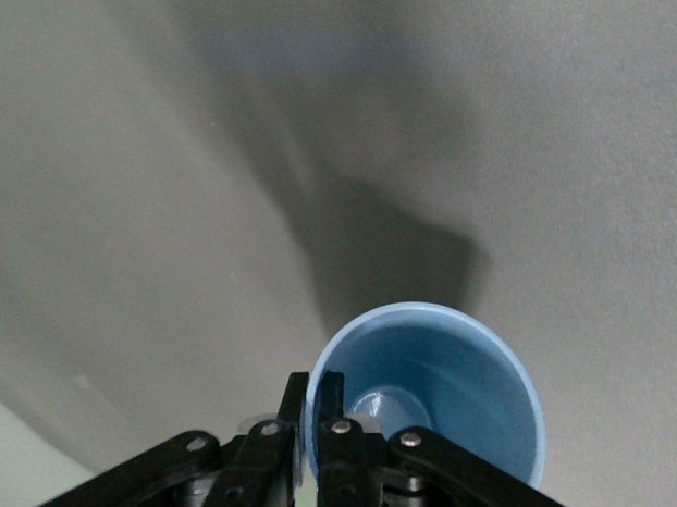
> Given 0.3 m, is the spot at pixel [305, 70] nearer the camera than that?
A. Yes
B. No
A
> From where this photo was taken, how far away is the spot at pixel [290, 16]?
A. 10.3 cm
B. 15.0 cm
B
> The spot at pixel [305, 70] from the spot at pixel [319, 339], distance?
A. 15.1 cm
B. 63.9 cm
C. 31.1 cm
A
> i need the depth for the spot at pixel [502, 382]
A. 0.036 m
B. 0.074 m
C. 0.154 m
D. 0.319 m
C
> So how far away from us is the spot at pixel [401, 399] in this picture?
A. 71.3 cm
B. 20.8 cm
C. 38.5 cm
B
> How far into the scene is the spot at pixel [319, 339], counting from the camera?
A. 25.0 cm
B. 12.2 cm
A
